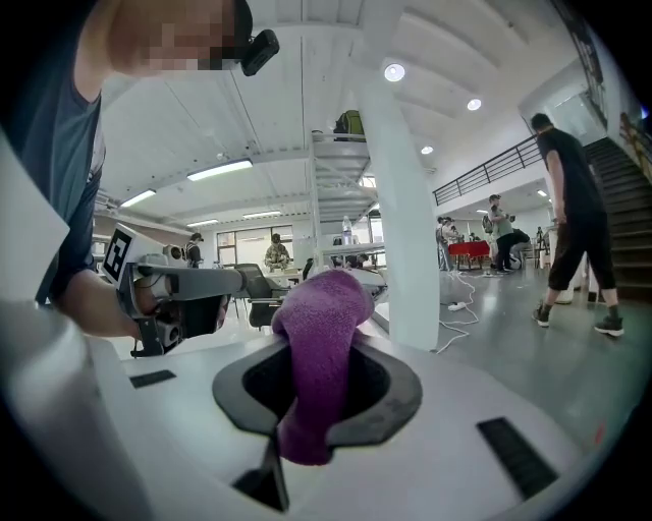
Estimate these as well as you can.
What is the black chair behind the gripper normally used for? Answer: It is normally used for sitting.
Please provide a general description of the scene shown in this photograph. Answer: The photograph shows a spacious, bright indoor area with a white ceiling and a pale column, viewed through a wide-angle lens. A purple, fuzzy piece of fabric is held in the foreground, and a person stands close to the camera on the left. Several other people are visible in the background, including one walking on the right.
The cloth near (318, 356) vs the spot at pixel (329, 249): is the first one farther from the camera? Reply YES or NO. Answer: NO
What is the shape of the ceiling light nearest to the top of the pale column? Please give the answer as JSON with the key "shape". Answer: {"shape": "round"}
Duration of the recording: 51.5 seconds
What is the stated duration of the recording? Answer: The stated duration of the recording is 51.5 seconds.
